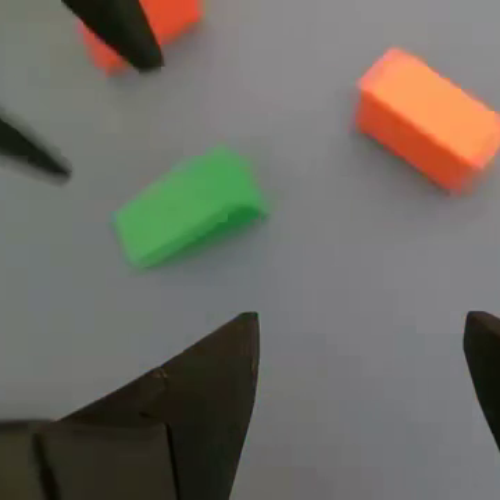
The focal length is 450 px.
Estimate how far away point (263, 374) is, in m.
0.19
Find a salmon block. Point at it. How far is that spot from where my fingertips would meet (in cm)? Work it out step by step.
Where the fingertips would meet: pixel (361, 330), depth ≈ 10.9 cm
Salmon block: pixel (432, 117), depth ≈ 19.3 cm
Forward = object depth - fingertip depth = 19.3 - 10.9 = 8.4 cm
Right of the fingertips ≈ 3.9 cm
Down from the fingertips ≈ -7.7 cm
Total distance = √(forward² + right² + down²) = √(8.4² + 3.9² + (-7.7)²) = 12.0 cm
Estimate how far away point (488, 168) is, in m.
0.22
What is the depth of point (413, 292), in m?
0.20
